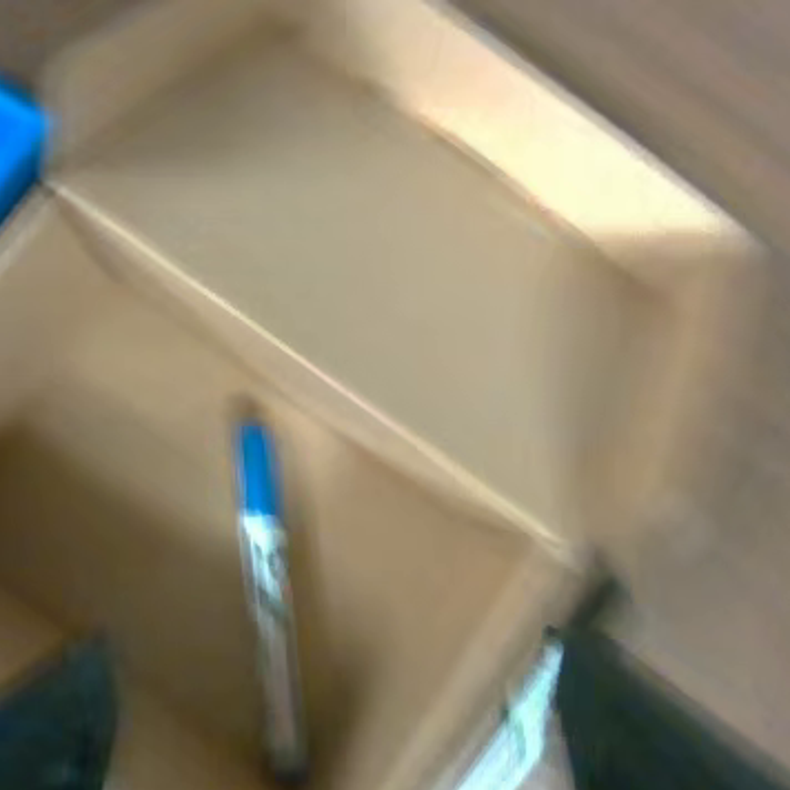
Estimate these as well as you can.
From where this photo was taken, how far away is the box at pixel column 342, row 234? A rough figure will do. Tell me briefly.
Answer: Somewhere near 24 centimeters.
